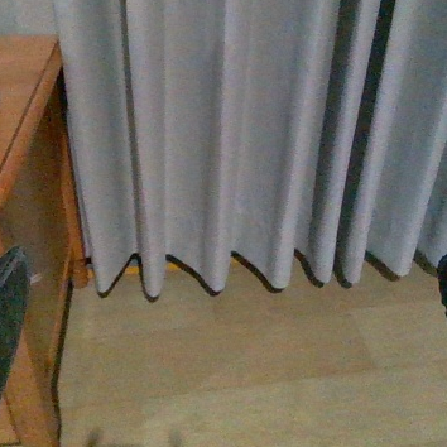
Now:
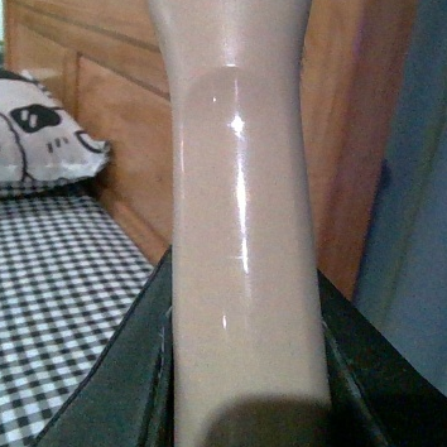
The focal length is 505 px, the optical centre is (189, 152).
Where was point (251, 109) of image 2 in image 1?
moved
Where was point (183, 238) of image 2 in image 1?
moved
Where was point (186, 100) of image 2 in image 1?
moved
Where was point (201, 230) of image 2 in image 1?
moved
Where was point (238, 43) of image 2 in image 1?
moved
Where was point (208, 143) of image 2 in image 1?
moved
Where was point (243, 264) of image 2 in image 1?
moved
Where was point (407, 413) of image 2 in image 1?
on the gripper
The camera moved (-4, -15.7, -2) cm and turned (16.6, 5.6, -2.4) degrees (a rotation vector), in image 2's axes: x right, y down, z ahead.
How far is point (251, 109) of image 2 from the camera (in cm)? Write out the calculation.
In image 1: it moved, so can't triangulate
Depth ≈ 8.7 cm
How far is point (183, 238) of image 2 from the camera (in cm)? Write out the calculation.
In image 1: it moved, so can't triangulate
Depth ≈ 8.2 cm
